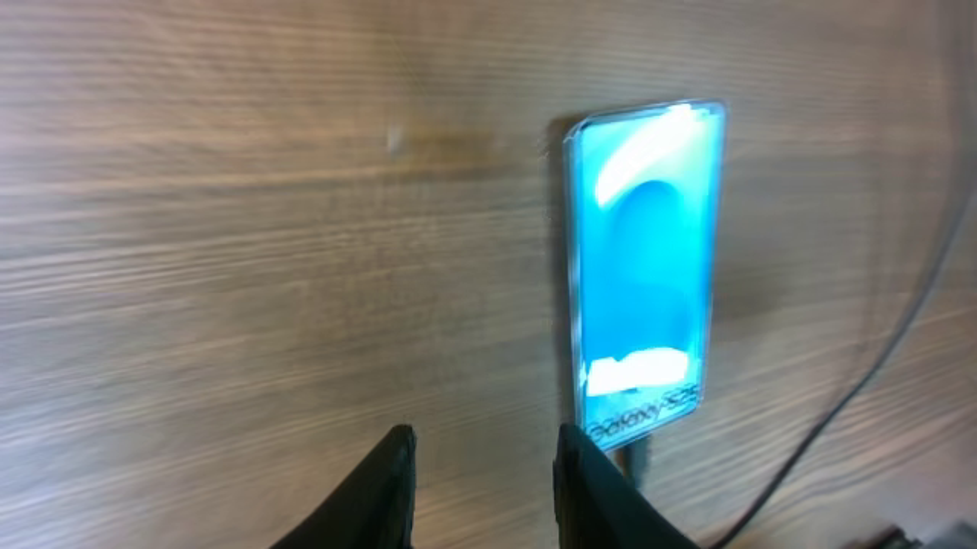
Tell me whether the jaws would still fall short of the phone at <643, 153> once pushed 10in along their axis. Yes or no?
no
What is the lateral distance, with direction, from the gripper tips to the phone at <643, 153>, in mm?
right by 58mm
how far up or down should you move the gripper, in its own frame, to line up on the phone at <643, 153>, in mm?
up by 32mm
